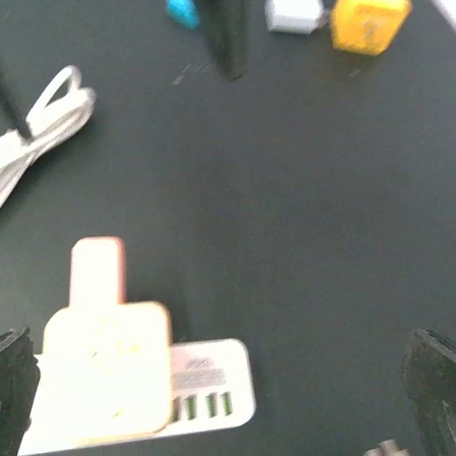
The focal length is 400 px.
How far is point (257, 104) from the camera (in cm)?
40.7
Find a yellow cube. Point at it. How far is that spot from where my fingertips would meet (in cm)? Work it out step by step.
Where the fingertips would meet: at (220, 352), depth ≈ 9.6 cm
Yellow cube: at (372, 8), depth ≈ 42.9 cm
Forward = object depth - fingertip depth = 42.9 - 9.6 = 33.3 cm
Right of the fingertips ≈ 17.5 cm
Down from the fingertips ≈ -25.7 cm
Distance = √(forward² + right² + down²) = √(33.3² + 17.5² + (-25.7)²) = 45.6 cm
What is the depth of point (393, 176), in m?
0.384
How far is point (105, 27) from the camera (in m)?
0.434
